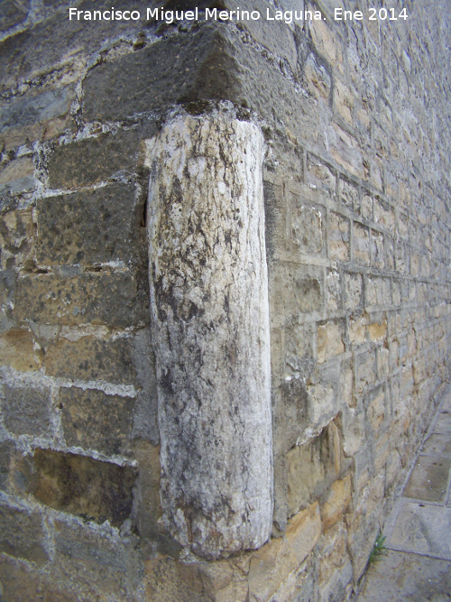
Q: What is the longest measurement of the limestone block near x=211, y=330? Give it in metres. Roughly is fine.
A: approx. 1.18 metres
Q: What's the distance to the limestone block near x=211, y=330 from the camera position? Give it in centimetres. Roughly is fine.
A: approx. 138 centimetres
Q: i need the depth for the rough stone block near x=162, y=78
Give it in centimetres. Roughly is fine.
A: approx. 151 centimetres
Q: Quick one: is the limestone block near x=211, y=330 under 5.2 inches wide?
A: no
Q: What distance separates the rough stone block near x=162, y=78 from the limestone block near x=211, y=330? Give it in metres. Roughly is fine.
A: approx. 0.75 metres
